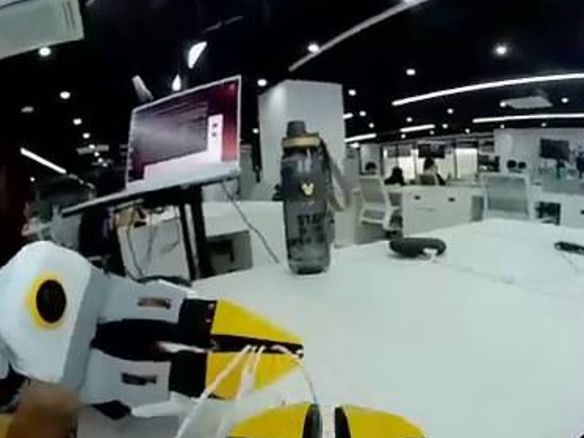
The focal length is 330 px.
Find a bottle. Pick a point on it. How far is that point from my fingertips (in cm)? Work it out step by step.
Where the fingertips would meet: at (354, 398), depth ~ 12.8 cm
Bottle: at (306, 168), depth ~ 50.0 cm
Forward = object depth - fingertip depth = 50.0 - 12.8 = 37.2 cm
Right of the fingertips ~ -4.4 cm
Down from the fingertips ~ -20.4 cm
Total distance = sqrt(forward**2 + right**2 + down**2) = sqrt(37.2**2 + (-4.4)**2 + (-20.4)**2) = 42.7 cm
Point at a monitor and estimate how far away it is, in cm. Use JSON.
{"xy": [183, 133], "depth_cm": 72.8}
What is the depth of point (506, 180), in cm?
214.8
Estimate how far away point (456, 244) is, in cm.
69.0
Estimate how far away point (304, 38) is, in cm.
345.4
